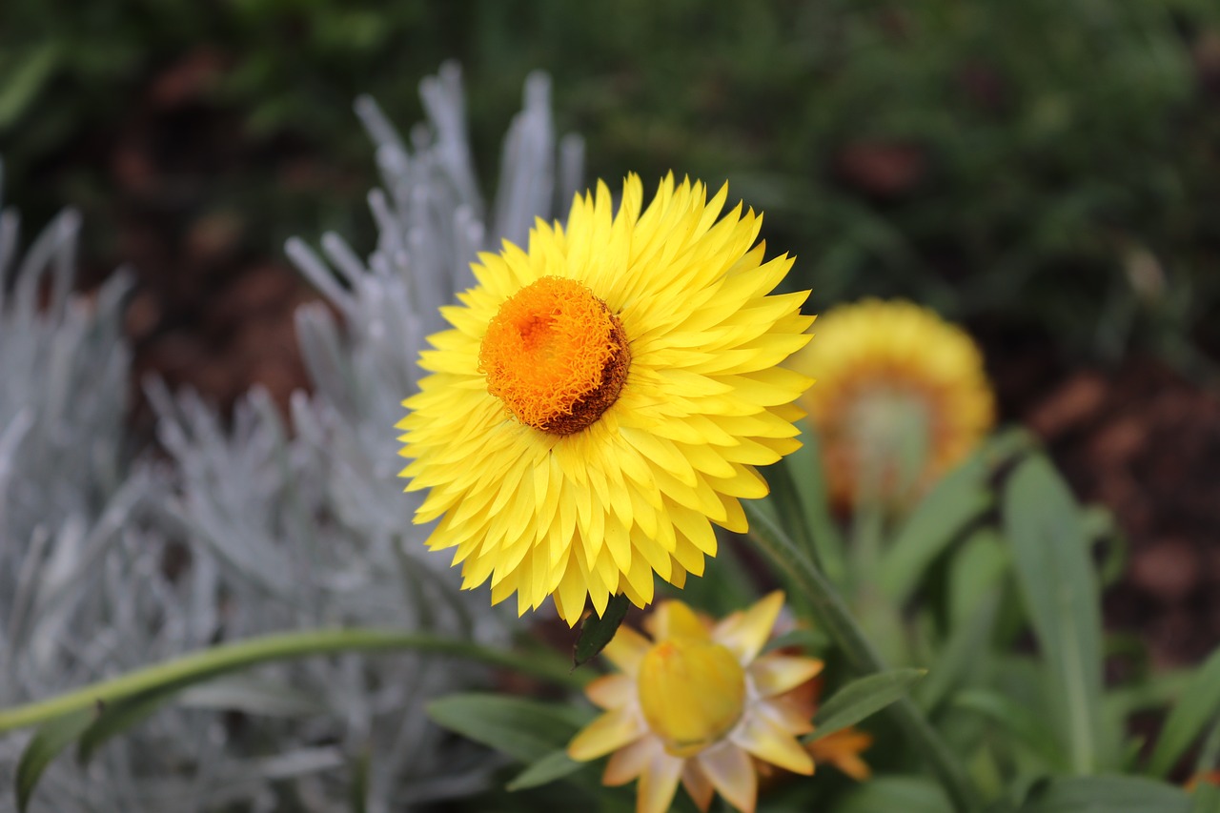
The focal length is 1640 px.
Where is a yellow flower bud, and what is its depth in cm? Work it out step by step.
Pixel: (691, 694)
Edges: (687, 638), (693, 755)
Apparent size = √((693 - 687)² + (755 - 638)²) = 117 px
Actual size ≈ 1.6 cm
Depth = focal length × actual size / apparent size = 1640 × 1.6 / 117 = 22.4 cm
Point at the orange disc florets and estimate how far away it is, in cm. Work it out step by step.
Pixel: (556, 355)
Edges: (536, 281), (575, 431)
Apparent size = √((575 - 536)² + (431 - 281)²) = 155 px
Actual size ≈ 2.0 cm
Depth = focal length × actual size / apparent size = 1640 × 2.0 / 155 = 21.2 cm
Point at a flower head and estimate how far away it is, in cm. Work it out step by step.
Pixel: (608, 399)
Edges: (469, 586), (743, 213)
Apparent size = √((743 - 469)² + (586 - 213)²) = 463 px
Actual size ≈ 5.8 cm
Depth = focal length × actual size / apparent size = 1640 × 5.8 / 463 = 20.5 cm
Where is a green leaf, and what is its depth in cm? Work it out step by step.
Pixel: (1059, 604)
Edges: (1029, 457), (1093, 770)
Apparent size = √((1093 - 1029)² + (770 - 457)²) = 319 px
Actual size ≈ 5.9 cm
Depth = focal length × actual size / apparent size = 1640 × 5.9 / 319 = 30.3 cm
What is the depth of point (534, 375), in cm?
20.5
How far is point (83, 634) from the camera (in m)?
0.319
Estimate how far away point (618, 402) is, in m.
0.210
